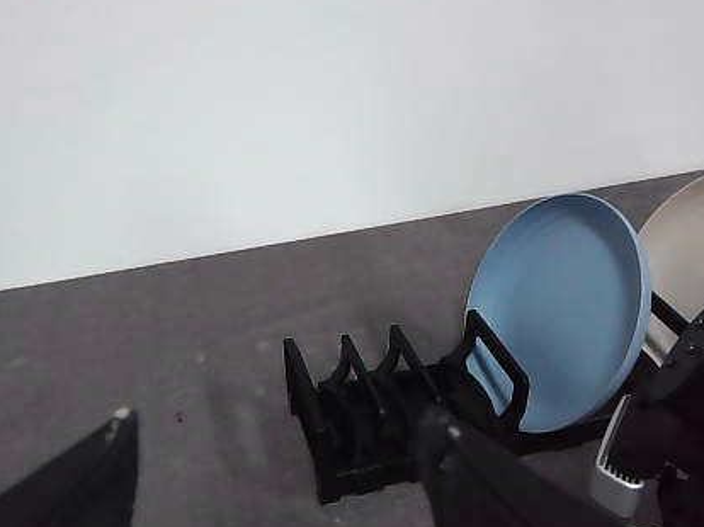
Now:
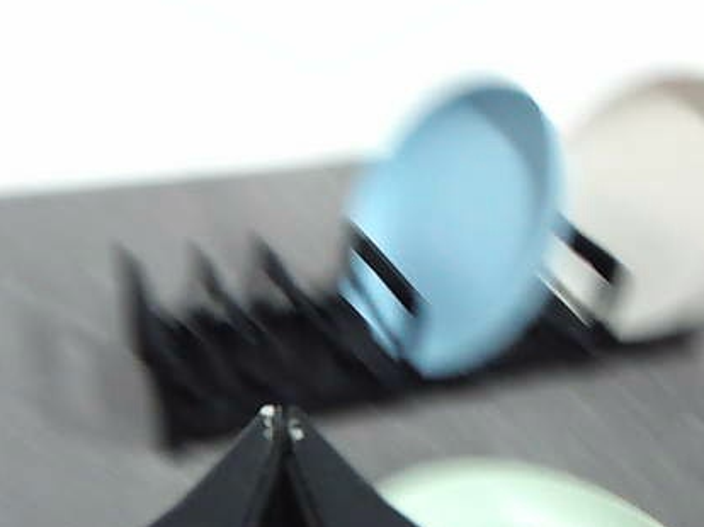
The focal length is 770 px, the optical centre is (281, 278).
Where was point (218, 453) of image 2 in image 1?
[366, 501]
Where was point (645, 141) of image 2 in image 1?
out of view
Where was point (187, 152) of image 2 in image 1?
[319, 215]
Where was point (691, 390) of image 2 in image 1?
out of view
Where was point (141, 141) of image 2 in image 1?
[281, 210]
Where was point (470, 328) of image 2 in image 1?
[569, 401]
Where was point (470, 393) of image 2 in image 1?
[572, 448]
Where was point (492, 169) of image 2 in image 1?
[586, 262]
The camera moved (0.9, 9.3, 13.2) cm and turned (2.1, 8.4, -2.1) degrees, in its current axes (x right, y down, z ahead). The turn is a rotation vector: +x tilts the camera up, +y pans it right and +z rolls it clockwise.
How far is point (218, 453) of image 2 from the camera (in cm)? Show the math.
Match in image 1: (366, 501)
Lens distortion: small
With the camera's turn undone = (366, 501) rotated by (-2.1, -8.4, 2.1) degrees = (244, 532)
Shift in y = 532 − 453 = 79 px
Pixels from centre = 532 − 278 = 254 px
Depth = (focal length × move down − pixels from centre × move ahead) ÷ shift = (770 × 9.3 − 254 × 13.2) ÷ 79 = (7161 − 3352.8) ÷ 79 = 3808.2 ÷ 79 = 48.2 cm
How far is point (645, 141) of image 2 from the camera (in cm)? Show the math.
Match in image 1: out of view, so can't triangulate
Estimated depth ≈ 60.9 cm
